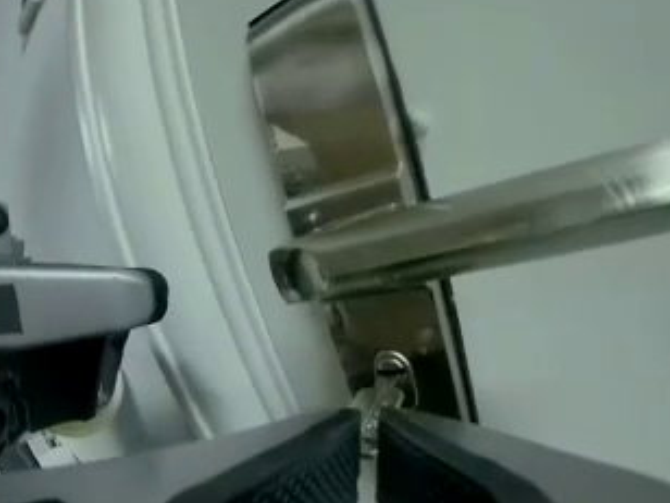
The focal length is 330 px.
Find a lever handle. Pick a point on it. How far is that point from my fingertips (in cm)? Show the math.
Where the fingertips would meet: at (339, 403), depth ≈ 10.7 cm
Lever handle: at (531, 214), depth ≈ 6.7 cm
Forward = object depth − fingertip depth = 6.7 − 10.7 = -4.0 cm
Right of the fingertips ≈ 4.5 cm
Down from the fingertips ≈ -6.0 cm
Total distance = √(forward² + right² + down²) = √((-4.0)² + 4.5² + (-6.0)²) = 8.5 cm
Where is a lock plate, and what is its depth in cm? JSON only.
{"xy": [327, 92], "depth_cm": 14.1}
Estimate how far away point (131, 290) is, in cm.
11.4
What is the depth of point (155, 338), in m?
0.238
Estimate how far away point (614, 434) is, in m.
0.129
